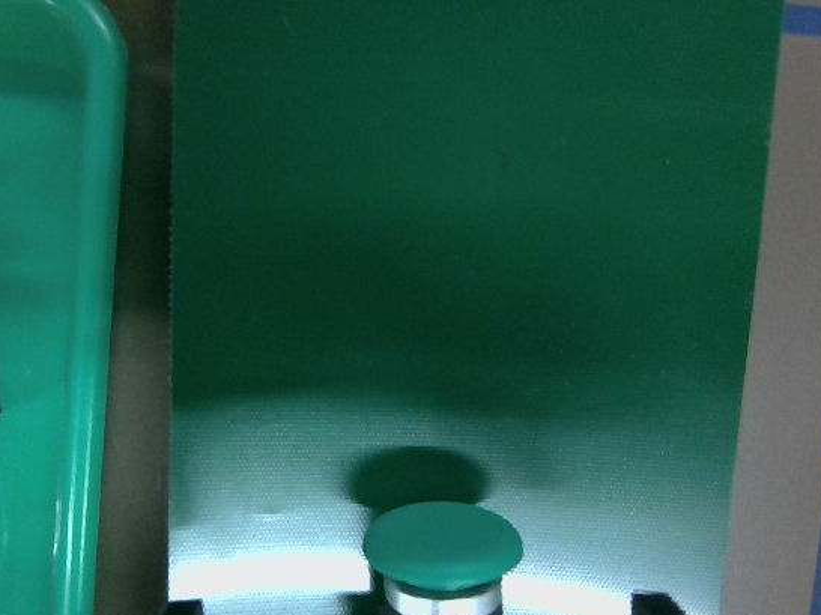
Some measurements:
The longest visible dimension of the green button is 38 millimetres.
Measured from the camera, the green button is 168 millimetres away.
